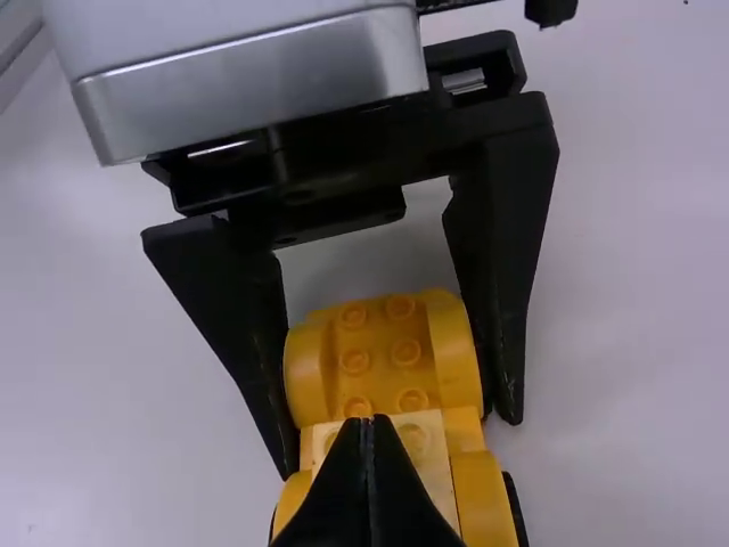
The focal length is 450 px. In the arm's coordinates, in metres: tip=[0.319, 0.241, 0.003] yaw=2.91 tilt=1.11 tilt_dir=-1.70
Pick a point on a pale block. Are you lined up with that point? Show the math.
Pale block: at (427, 438)
Spot straight below the gripper: (399, 488)
Gap right in the picture ≈ 0.011 m
Gap up in the picture ≈ 0.005 m
Picture right, in the arm's axes = (cos(yaw), sin(yaw)) = (cos(2.91), sin(2.91)) = (-0.973, 0.230)
Picture up, in the arm's axes = (-sin(yaw), cos(yaw)) = (-0.230, -0.973)
Move = gap right × picture right + gap up × picture up = 0.011 × (-0.973, 0.230) + 0.005 × (-0.230, -0.973) = (-0.012, -0.002) m
Goal = tip + move = (0.319, 0.241) + (-0.012, -0.002) = (0.307, 0.239) m
Distance to move = √((-0.012)² + (-0.002)²) = 0.012 m
Lined up (within 0.02 m)? 0.012 < 0.02, so yes
